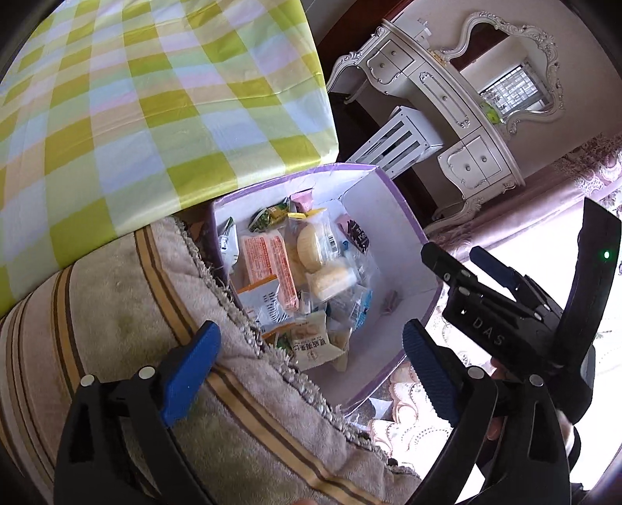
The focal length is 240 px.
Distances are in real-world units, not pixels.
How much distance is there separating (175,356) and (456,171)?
1357 mm

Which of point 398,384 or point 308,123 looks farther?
point 398,384

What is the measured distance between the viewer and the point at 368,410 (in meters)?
0.840

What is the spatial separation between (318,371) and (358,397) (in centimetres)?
11.2

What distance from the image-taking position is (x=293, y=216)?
31.2cm

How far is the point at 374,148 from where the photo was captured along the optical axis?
1123 mm

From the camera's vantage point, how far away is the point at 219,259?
0.187 m

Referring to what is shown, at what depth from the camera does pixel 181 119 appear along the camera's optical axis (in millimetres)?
182

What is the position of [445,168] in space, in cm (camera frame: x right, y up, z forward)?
(71.0, 48.3, 107.2)

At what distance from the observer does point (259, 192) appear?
25.2 centimetres

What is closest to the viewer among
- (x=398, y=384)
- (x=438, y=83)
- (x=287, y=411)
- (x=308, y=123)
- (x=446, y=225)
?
(x=287, y=411)

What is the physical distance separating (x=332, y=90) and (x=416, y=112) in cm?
73.0

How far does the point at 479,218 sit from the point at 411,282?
927 millimetres

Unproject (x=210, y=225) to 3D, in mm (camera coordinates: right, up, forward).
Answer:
(-89, 29, 195)

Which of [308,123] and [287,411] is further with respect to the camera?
[308,123]

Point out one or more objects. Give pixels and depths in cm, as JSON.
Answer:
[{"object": "striped cushion", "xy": [129, 310], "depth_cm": 9.5}]

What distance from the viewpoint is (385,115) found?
4.978ft

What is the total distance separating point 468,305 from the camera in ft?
0.344
